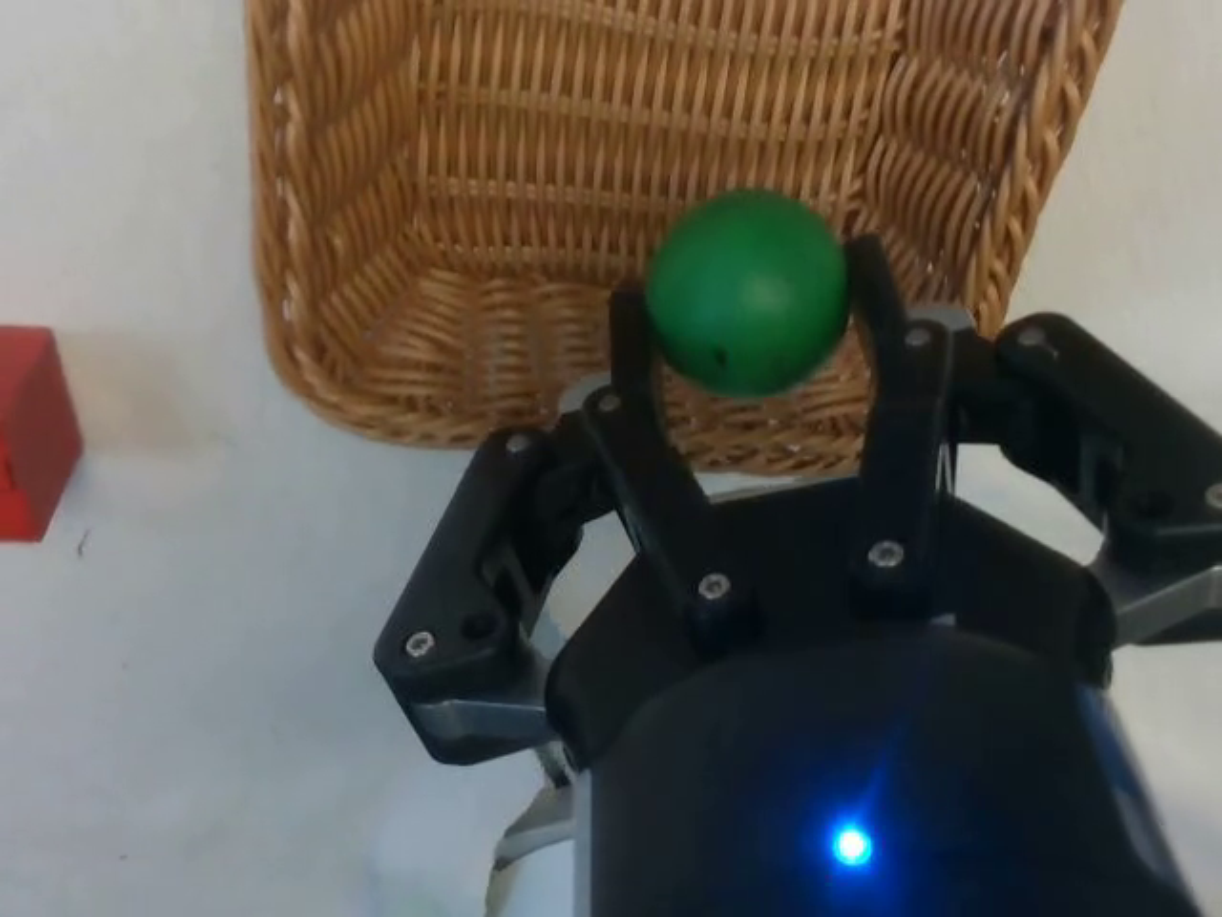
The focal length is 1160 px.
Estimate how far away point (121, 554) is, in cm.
44.0
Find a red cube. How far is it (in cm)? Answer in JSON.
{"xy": [29, 432], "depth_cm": 35.8}
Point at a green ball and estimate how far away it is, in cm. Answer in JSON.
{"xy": [745, 289], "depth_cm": 19.7}
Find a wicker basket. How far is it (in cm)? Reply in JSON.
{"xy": [363, 213], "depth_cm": 31.1}
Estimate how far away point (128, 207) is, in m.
0.35
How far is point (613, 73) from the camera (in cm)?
31.2
